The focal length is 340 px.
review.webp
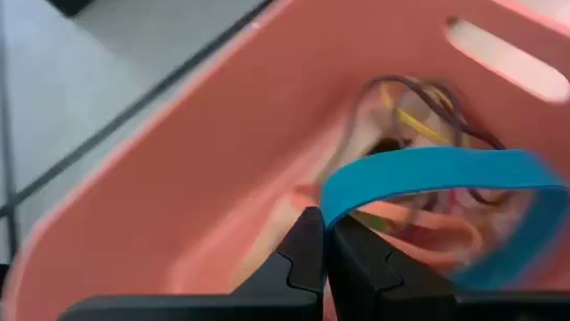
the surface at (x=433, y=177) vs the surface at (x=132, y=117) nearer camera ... The surface at (x=433, y=177).
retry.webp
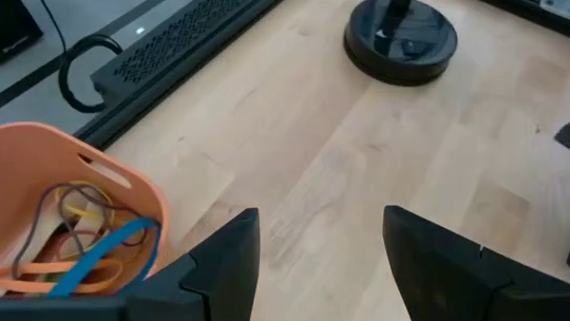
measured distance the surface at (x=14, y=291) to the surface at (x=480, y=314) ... 0.9 ft.
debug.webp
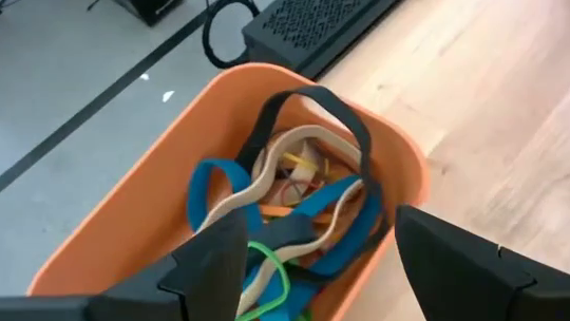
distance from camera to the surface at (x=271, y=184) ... 0.8 ft.
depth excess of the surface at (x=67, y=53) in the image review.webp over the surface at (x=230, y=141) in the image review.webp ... 5.8 ft.
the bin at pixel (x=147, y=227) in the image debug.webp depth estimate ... 0.8 ft.
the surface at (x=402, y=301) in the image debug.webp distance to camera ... 0.7 ft.
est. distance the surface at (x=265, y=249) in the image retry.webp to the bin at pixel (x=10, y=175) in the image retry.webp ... 0.6 ft.
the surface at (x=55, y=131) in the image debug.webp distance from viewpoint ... 4.7 ft.
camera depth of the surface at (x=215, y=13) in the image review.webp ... 5.1 ft.
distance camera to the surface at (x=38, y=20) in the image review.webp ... 7.2 ft.
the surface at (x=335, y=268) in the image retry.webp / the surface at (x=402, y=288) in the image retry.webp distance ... 0.6 ft.
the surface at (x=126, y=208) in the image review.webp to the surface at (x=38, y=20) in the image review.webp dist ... 9.0 ft.
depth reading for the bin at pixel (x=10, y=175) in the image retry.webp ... 0.8 ft.
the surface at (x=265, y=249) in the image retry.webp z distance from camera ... 0.9 ft.
